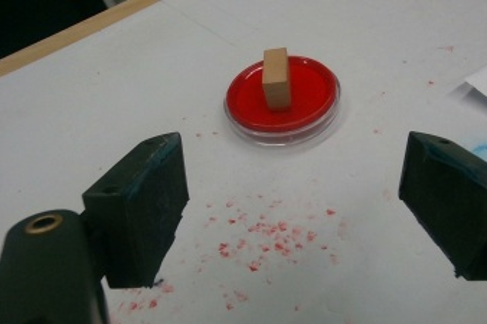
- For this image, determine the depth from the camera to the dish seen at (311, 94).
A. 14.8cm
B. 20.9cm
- B. 20.9cm
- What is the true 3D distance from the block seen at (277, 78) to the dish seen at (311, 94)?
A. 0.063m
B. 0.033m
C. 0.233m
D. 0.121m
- B. 0.033m
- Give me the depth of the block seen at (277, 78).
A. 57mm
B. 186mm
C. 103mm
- B. 186mm
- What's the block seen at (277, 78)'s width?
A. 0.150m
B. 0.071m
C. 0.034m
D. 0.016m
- D. 0.016m
